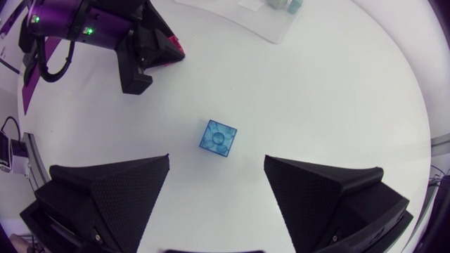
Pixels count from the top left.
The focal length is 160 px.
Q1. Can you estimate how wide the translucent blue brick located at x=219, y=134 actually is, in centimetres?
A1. ~3.1 cm.

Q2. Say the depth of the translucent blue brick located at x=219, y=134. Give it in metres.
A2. ~0.169 m.

